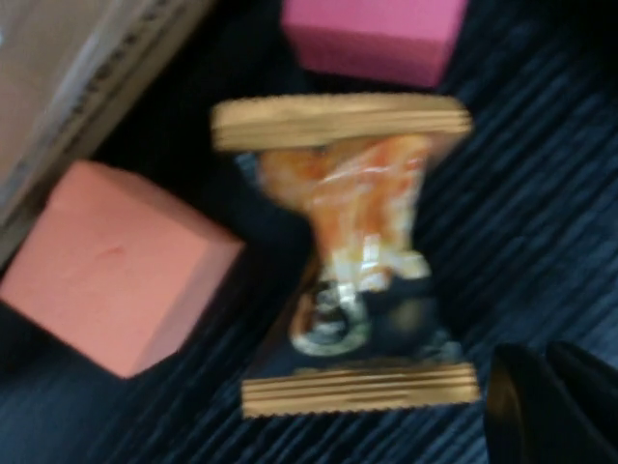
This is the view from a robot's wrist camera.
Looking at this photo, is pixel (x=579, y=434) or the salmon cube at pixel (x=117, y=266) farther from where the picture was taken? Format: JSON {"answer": "salmon cube at pixel (x=117, y=266)"}
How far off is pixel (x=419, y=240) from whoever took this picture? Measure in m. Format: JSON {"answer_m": 0.161}
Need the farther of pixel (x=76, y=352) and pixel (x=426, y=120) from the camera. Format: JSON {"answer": "pixel (x=76, y=352)"}
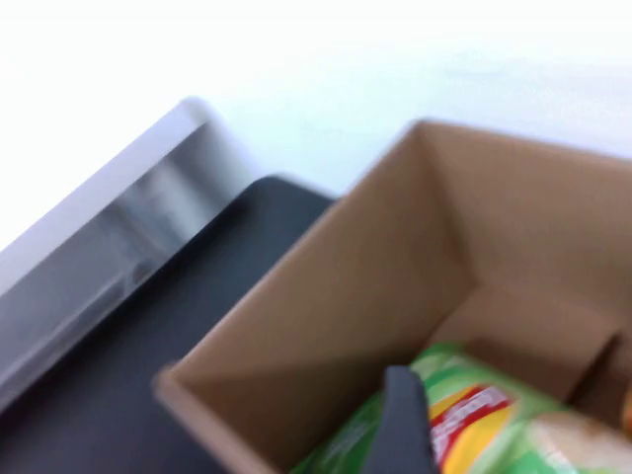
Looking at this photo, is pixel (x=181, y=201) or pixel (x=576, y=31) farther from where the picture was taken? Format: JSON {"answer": "pixel (x=181, y=201)"}
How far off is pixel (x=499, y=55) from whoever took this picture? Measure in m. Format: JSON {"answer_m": 0.301}
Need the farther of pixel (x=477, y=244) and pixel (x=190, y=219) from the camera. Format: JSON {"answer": "pixel (x=190, y=219)"}
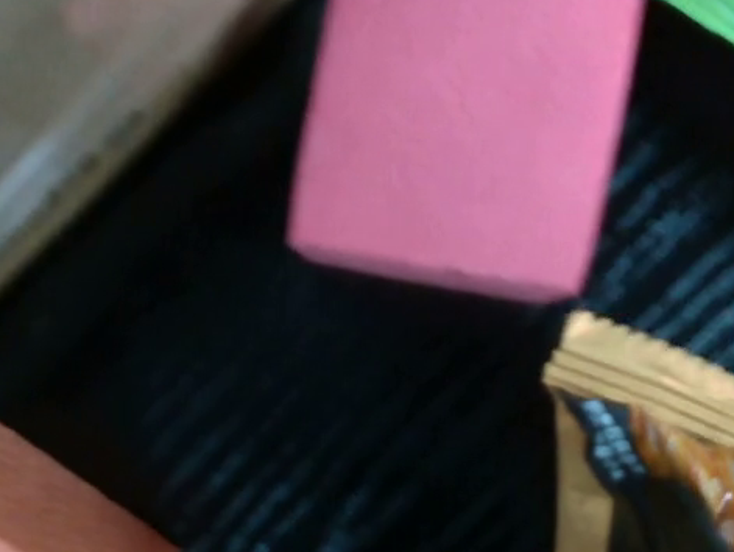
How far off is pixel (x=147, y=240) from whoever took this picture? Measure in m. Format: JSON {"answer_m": 0.149}
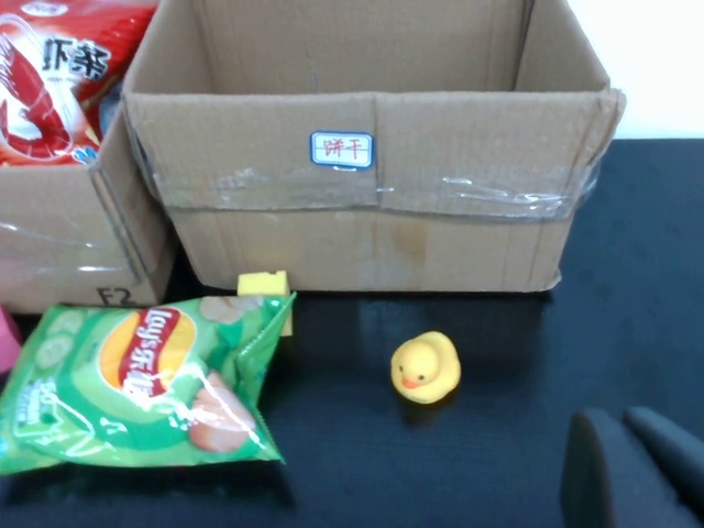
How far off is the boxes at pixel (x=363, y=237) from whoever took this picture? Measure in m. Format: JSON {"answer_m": 0.475}
